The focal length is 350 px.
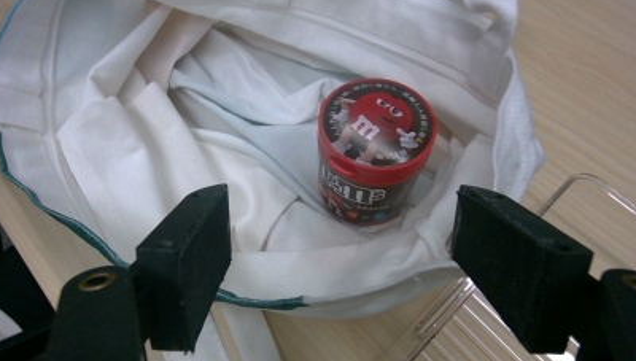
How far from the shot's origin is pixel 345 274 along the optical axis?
186 millimetres

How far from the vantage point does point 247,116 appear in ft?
0.845

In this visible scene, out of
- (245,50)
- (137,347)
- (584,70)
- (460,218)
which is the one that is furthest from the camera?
(584,70)

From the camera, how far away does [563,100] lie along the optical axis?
29.6cm

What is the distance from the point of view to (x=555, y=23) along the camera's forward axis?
337 millimetres

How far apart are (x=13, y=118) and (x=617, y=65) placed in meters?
0.465

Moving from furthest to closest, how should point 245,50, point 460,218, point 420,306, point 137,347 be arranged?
point 245,50, point 420,306, point 460,218, point 137,347

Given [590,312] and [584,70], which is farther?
[584,70]

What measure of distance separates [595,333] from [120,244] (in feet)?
0.678

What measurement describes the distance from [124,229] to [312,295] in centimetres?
11.5

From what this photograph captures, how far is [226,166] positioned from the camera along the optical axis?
10.17 inches

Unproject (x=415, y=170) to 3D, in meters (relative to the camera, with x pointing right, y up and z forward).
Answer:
(0.051, 0.005, 0.183)

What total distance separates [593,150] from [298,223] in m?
0.241

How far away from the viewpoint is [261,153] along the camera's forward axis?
24.7cm

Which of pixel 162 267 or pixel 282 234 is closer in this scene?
pixel 162 267

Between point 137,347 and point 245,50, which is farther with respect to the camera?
point 245,50

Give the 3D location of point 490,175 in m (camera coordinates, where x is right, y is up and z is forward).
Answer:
(0.082, 0.002, 0.166)

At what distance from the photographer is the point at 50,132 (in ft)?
0.696

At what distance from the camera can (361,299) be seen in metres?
0.148

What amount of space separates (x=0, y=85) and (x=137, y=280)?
21.3 cm

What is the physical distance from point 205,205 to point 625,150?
33.2 cm

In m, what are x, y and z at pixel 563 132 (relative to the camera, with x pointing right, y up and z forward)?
(0.199, 0.039, 0.282)

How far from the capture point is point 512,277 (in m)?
0.078
